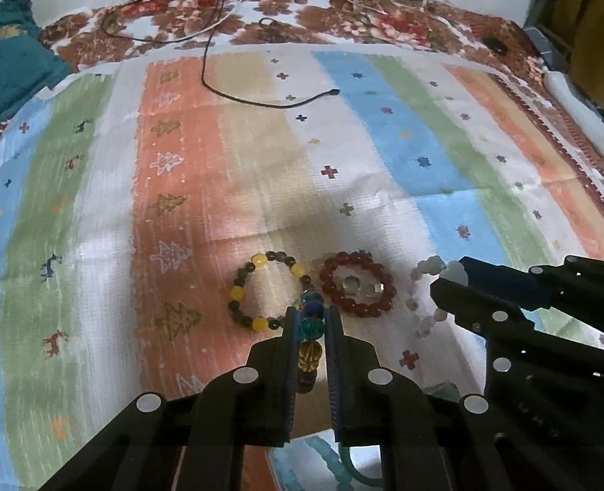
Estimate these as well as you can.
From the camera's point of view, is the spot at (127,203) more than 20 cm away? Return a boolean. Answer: True
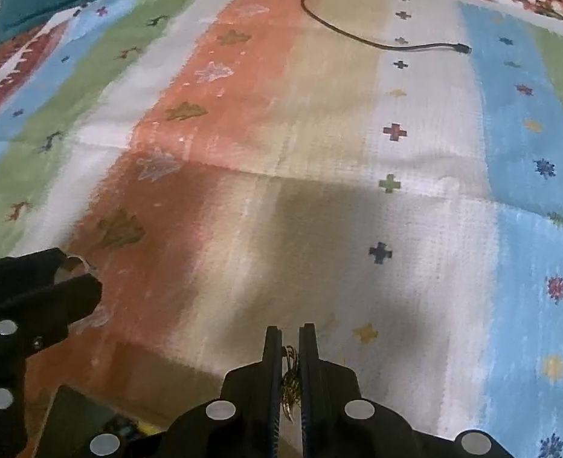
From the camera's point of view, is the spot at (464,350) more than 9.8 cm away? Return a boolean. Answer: True
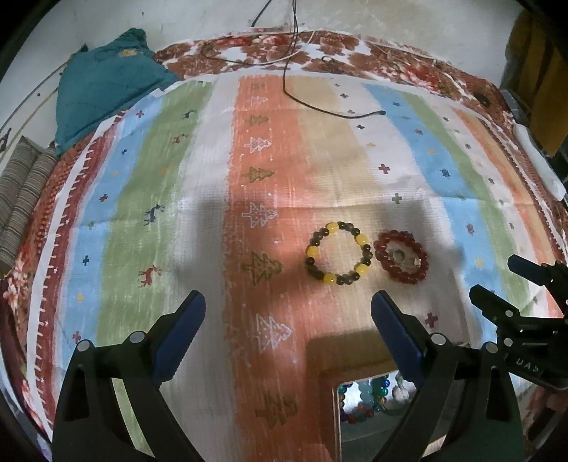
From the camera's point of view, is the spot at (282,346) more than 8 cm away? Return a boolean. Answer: True
